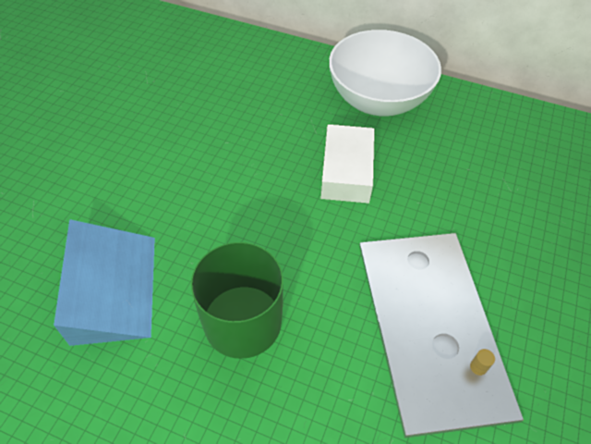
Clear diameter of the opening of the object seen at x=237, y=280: 0.081 m
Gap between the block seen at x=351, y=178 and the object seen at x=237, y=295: 0.143 m
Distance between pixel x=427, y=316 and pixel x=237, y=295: 0.199 m
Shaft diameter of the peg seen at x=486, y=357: 0.017 m
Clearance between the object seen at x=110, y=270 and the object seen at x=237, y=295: 0.053 m
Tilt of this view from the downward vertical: 36°
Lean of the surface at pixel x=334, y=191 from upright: 0°
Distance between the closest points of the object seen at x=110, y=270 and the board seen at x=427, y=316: 0.231 m
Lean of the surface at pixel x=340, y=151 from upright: 90°
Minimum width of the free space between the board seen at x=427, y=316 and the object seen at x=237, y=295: 0.098 m
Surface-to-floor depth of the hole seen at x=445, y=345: 0.006 m
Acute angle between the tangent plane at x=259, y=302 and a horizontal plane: 0°
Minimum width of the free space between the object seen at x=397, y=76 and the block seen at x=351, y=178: 0.029 m
